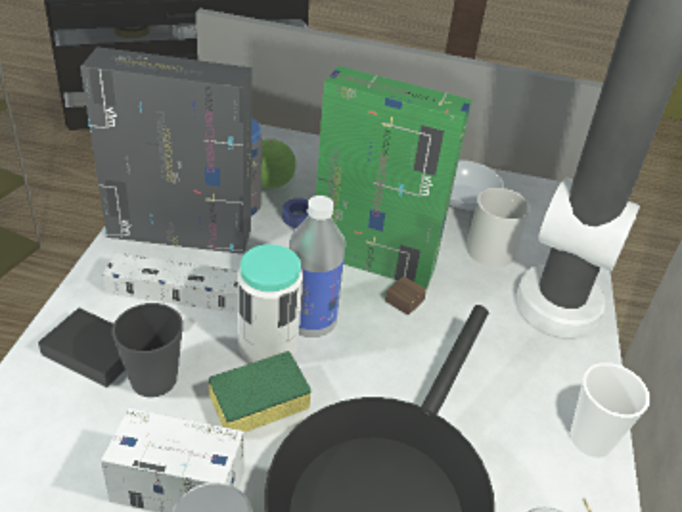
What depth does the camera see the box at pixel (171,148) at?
It's about 97.6 cm away.
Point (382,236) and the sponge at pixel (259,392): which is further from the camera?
Point (382,236), I'd say.
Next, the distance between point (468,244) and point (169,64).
They're about 51.4 cm apart.
